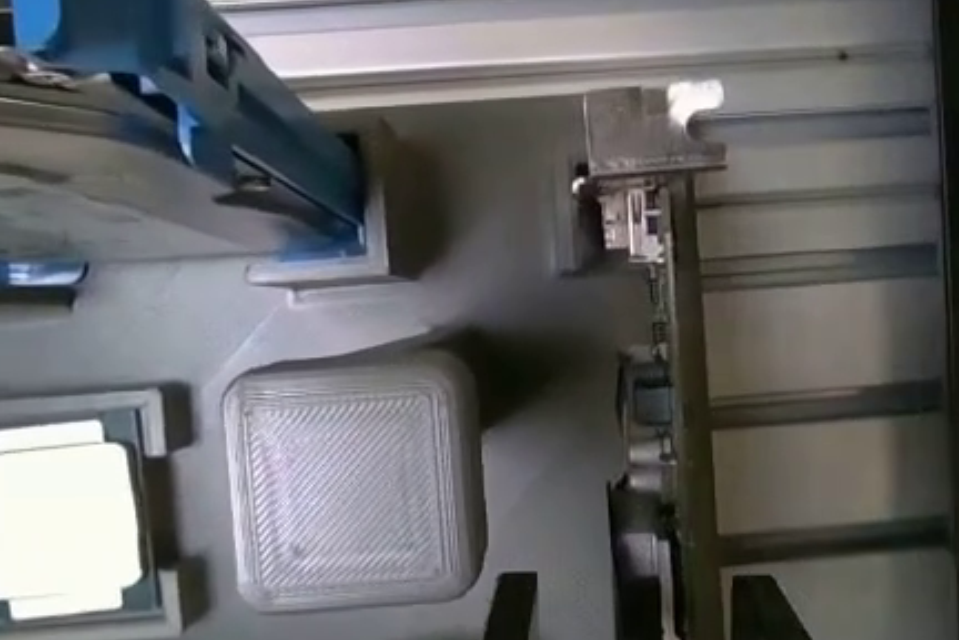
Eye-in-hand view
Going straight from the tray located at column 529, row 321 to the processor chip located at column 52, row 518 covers 134 millimetres.
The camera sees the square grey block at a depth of 100 millimetres.
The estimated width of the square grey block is 29 millimetres.
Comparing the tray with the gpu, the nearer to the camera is the gpu.
